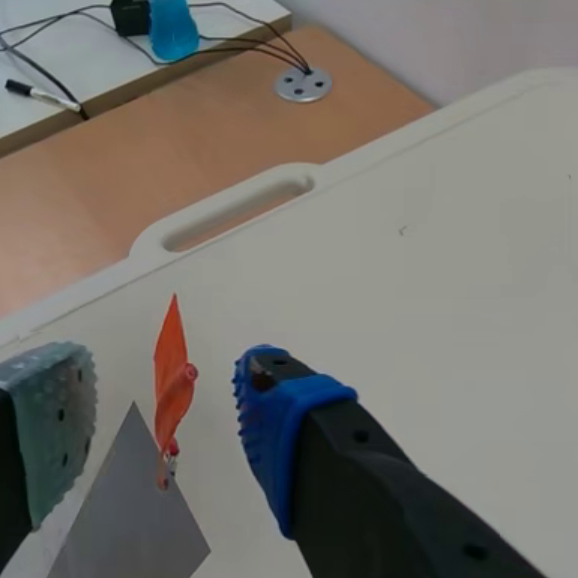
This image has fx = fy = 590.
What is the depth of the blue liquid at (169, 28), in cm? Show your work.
Real span ≈ 6.1 cm
Opposite edges: (150, 28), (195, 28)
Apparent span = 195 - 150 = 45 px
Distance from the camera = focal length × real span / apparent span = 590 × 6.1 / 45 = 80.0 cm
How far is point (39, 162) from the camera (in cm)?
74.3
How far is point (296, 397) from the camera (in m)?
0.087
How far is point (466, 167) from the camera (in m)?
0.349
